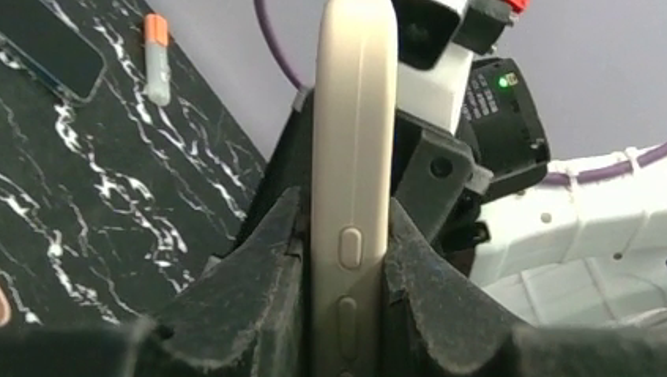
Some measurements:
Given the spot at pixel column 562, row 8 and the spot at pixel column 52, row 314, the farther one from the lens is the spot at pixel column 562, row 8.
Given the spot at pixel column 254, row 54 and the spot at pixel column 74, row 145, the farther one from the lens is the spot at pixel column 254, row 54.
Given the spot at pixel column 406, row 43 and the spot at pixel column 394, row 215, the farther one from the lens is the spot at pixel column 406, row 43.
